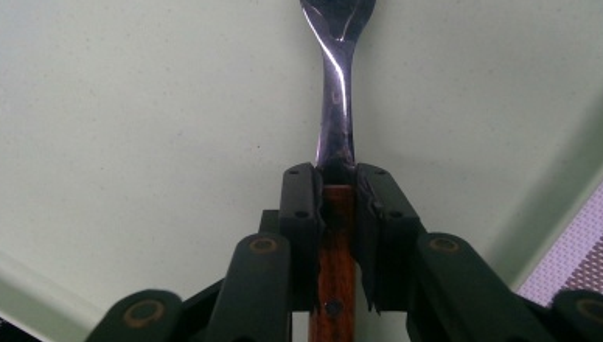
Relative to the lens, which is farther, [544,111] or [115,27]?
[115,27]

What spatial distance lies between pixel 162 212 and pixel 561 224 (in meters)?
0.142

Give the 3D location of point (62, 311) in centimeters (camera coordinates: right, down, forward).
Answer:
(-10.7, 6.3, 15.1)

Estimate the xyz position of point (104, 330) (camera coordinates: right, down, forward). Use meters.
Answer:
(-0.029, 0.024, 0.050)

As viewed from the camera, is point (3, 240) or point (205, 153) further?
point (3, 240)

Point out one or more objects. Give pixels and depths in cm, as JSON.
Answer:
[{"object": "fork", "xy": [336, 101], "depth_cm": 9.0}, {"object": "tray", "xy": [132, 101], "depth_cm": 13.2}]

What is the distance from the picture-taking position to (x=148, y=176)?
136 mm

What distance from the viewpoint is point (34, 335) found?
0.471 ft

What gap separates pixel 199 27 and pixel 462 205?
11.2 centimetres

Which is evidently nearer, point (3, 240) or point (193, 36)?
point (193, 36)

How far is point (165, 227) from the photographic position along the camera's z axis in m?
0.139

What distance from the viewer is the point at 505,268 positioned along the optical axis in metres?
0.109

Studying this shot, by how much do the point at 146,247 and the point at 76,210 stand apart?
3.5 cm

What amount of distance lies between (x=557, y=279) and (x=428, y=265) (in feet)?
0.301

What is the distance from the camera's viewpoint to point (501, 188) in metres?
0.111

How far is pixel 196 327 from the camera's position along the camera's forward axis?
61 millimetres

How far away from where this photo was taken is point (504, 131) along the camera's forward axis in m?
0.108

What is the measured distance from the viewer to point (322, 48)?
89 mm
